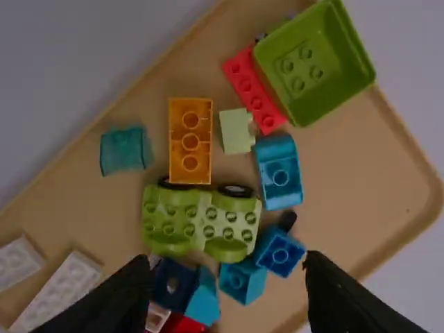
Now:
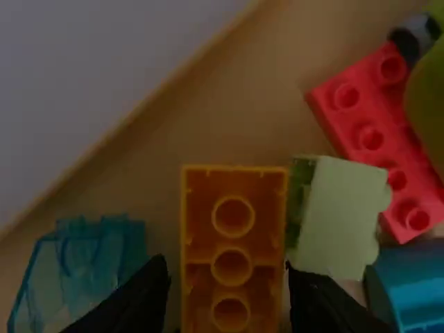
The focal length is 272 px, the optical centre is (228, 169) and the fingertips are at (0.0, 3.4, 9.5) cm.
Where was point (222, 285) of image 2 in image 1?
[186, 150]
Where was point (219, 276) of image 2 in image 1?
[185, 146]
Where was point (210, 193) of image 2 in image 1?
[181, 110]
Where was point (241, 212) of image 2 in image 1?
[194, 118]
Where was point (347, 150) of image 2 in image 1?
[237, 92]
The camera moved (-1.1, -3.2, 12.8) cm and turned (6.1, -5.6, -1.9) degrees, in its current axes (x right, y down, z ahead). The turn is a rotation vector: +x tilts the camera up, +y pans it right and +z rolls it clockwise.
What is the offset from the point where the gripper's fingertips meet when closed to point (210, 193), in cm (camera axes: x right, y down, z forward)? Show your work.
Same point in image 1: (181, 110)
Lens distortion: small
Without the rotation = (181, 110) rotated by (-6.1, 5.6, 1.9) degrees = (210, 139)
Parallax in y = 139 − 193 = -54 px
Pixels from centre = 139 − 169 = -30 px
Depth = (focal length × move down − pixels from centre × move ahead) ÷ parallax = (272 × (-3.2) − (-30) × 12.8) ÷ (-54) = (-870.4 − (-384)) ÷ (-54) = -486.4 ÷ (-54) = 9.0 cm
Right of the camera = (x − centre x) × depth ÷ focal length = (210 − 228) × 9.0 ÷ 272 = -0.6 cm
Down from the camera = (y − centre y) × depth ÷ focal length = (193 − 169) × 9.0 ÷ 272 = 0.8 cm
From the fingertips = (right, down, depth) − fingertips = (-0.6, 0.8, 9.0) − (0.0, 3.4, 9.5) = (-0.6, -2.6, -0.5) cm
Between the fingers? no
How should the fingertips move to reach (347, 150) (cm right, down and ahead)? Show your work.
Same point in image 1: (237, 92)
Lens distortion: small
Without the rotation = (237, 92) rotated by (-6.1, 5.6, 1.9) degrees = (265, 123)
Parallax in x = 265 − 347 = -82 px
Pixels from centre = 265 − 228 = 37 px
Depth = (focal length × move right − pixels from centre × move ahead) ÷ parallax = (272 × (-1.1) − 37 × 12.8) ÷ (-82) = (-299.2 − 473.6) ÷ (-82) = -772.8 ÷ (-82) = 9.4 cm
Right of the camera = (x − centre x) × depth ÷ focal length = (347 − 228) × 9.4 ÷ 272 = 4.1 cm
Down from the camera = (y − centre y) × depth ÷ focal length = (150 − 169) × 9.4 ÷ 272 = -0.7 cm
From the fingertips = (right, down, depth) − fingertips = (4.1, -0.7, 9.4) − (0.0, 3.4, 9.5) = (4.1, -4.1, -0.1) cm
Between the fingers? no
